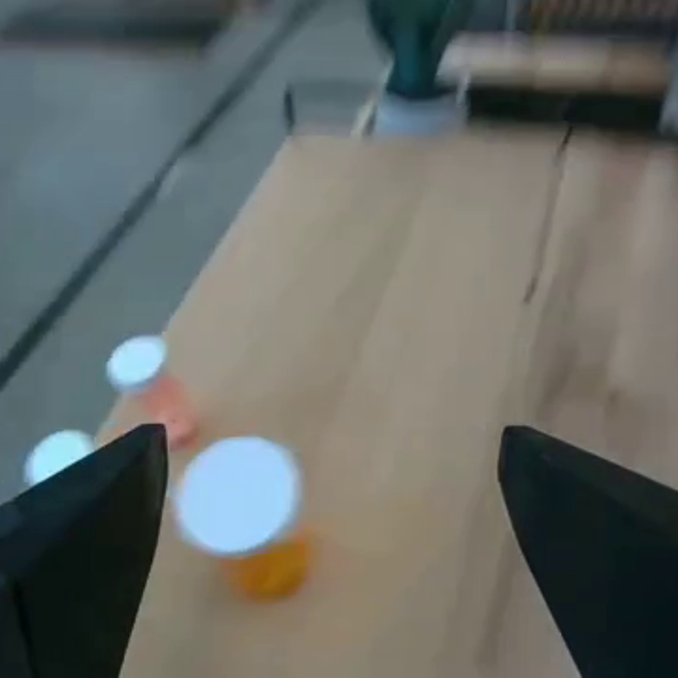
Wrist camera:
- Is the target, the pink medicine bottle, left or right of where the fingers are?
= left
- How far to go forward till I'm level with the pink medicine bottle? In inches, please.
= 5.7
